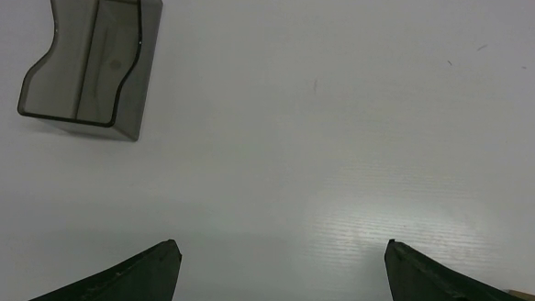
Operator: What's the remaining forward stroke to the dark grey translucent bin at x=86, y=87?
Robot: 24.0cm
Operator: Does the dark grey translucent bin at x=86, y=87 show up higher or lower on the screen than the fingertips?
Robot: higher
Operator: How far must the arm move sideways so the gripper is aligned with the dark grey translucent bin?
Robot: 20.3cm left
